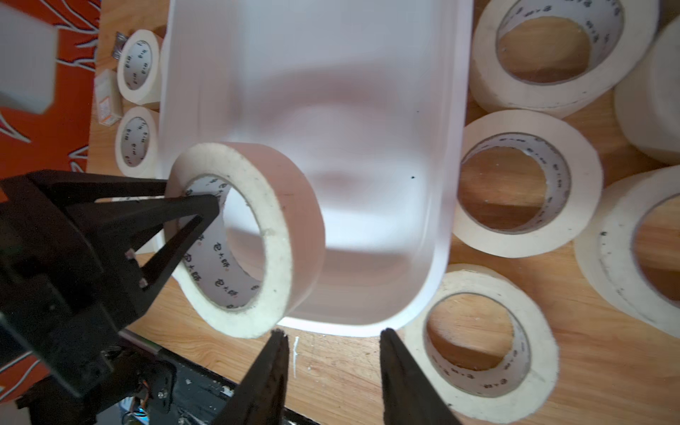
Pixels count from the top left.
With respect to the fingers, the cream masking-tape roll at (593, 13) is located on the right.
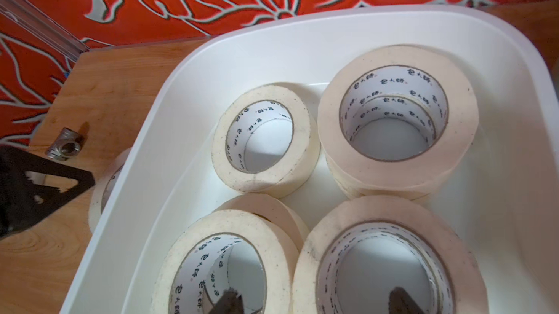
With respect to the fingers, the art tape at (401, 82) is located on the right.
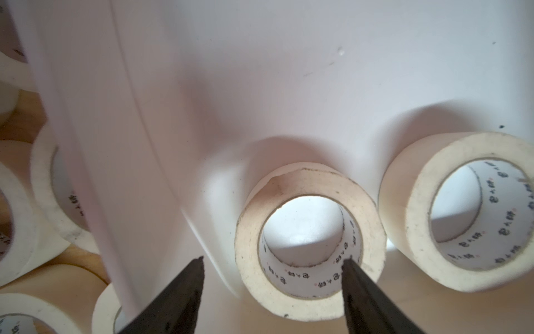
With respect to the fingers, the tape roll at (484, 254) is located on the right.
